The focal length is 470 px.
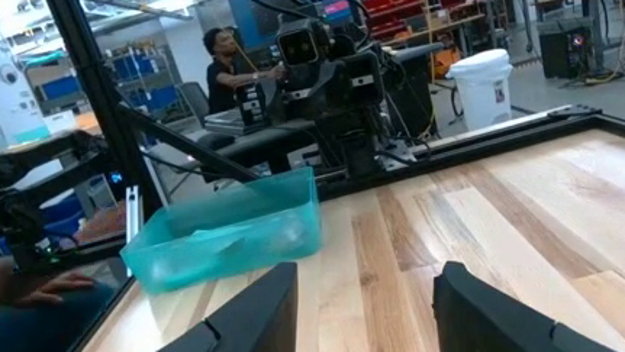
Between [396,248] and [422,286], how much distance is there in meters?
0.091

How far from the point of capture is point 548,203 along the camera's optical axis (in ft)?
1.761

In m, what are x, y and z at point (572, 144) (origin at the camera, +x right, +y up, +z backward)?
(0.392, 0.048, -0.707)

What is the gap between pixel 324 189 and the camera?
765 millimetres

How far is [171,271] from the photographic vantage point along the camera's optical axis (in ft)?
1.953

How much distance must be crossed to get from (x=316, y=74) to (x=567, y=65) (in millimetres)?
4891

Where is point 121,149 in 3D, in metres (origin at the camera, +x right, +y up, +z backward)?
(-0.299, 0.040, -0.737)

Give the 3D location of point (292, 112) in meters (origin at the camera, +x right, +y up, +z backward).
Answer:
(-0.026, 0.080, -0.605)

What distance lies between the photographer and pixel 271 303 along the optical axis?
0.265ft

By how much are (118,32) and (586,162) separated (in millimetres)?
4716

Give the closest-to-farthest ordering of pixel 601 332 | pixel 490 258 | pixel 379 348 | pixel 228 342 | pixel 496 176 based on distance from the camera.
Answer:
pixel 228 342
pixel 601 332
pixel 379 348
pixel 490 258
pixel 496 176

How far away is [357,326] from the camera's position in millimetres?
409

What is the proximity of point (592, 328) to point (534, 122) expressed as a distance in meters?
0.555

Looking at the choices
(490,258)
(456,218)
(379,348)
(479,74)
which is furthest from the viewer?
(479,74)

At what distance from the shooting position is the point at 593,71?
459.9 centimetres

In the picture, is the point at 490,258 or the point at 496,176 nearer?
the point at 490,258

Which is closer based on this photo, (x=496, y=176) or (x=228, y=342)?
(x=228, y=342)

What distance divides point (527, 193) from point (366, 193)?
246 mm

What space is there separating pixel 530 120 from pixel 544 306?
21.19 inches

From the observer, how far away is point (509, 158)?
2.357ft

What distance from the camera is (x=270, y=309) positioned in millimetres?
79

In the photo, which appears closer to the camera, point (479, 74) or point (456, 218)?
point (456, 218)

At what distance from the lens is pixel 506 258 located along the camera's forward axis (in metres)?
0.449
